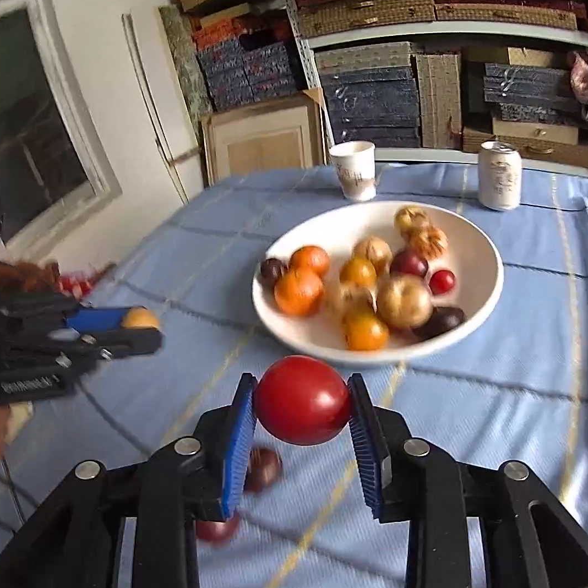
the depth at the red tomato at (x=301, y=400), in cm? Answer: 10.6cm
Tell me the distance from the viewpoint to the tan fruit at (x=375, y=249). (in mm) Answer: 346mm
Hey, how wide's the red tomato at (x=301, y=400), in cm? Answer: 3.2cm
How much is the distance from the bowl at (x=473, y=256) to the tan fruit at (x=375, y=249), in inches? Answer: 4.2in
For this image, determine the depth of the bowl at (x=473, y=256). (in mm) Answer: 326mm
